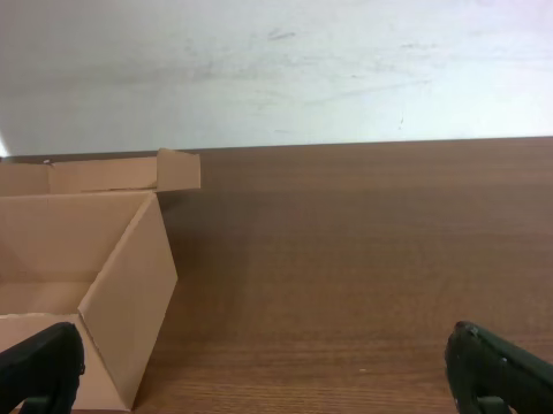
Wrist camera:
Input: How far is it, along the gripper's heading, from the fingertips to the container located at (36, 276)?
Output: That'd be 23.4 centimetres.
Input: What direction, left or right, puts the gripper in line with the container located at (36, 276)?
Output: For the container located at (36, 276), it's left.
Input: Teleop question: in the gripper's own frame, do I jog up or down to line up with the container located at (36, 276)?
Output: Shift down.
